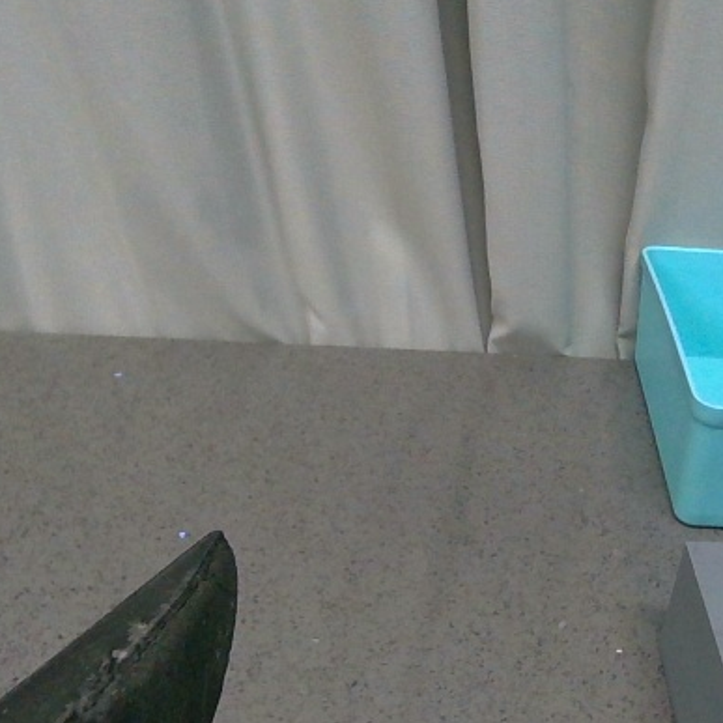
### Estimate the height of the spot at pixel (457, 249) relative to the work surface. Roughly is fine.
0.10 m

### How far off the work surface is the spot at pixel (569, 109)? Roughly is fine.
0.21 m

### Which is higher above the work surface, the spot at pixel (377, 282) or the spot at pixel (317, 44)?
The spot at pixel (317, 44)

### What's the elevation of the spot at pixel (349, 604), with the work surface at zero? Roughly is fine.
0.00 m

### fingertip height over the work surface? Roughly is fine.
0.26 m

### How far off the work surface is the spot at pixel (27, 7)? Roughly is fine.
0.27 m

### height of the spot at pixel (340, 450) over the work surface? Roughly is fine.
0.00 m

